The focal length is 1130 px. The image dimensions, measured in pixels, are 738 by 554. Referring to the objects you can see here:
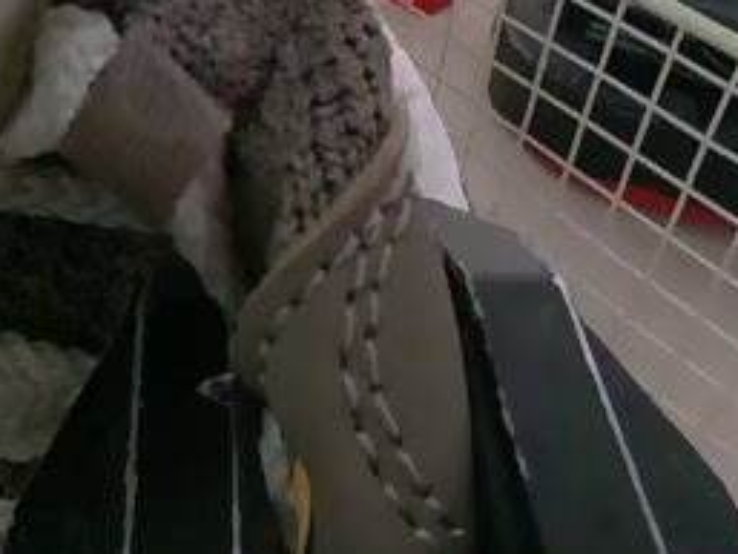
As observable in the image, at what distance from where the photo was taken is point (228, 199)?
0.232 ft

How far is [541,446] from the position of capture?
6.6 centimetres

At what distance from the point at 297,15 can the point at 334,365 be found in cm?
2.2

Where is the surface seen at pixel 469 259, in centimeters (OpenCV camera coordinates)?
(0.7, -0.1, 8.0)

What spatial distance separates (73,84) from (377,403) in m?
0.027

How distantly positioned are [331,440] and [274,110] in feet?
0.067

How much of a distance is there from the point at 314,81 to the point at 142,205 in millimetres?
13

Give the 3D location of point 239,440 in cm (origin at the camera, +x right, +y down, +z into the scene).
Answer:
(-0.8, 0.9, 6.7)

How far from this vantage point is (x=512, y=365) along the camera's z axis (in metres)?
0.071

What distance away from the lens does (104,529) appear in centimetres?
6.1

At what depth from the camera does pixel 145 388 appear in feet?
0.227

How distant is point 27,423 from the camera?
91mm

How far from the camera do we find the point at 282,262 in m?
0.068

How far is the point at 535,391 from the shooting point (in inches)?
2.73

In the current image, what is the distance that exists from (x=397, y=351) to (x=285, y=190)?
0.038 ft

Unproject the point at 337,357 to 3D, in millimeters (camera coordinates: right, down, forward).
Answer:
(-2, 5, 67)

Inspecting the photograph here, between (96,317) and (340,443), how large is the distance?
0.095 ft

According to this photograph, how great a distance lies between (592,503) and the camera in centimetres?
6.4
